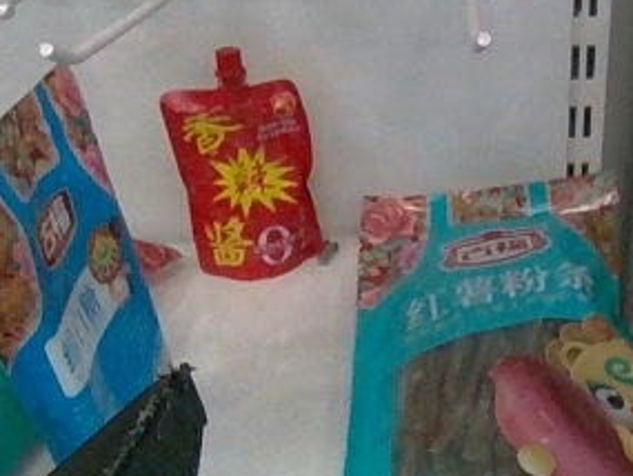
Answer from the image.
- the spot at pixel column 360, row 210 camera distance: 72 centimetres
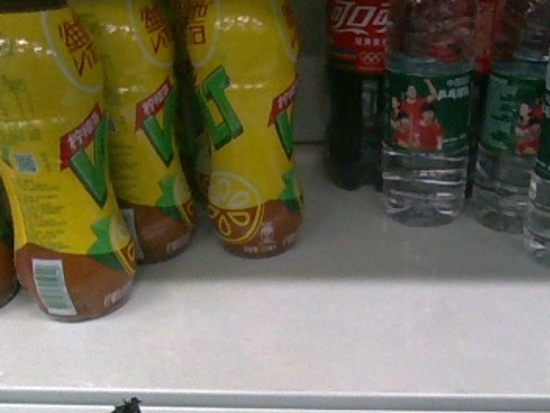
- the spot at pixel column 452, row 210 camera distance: 48 centimetres
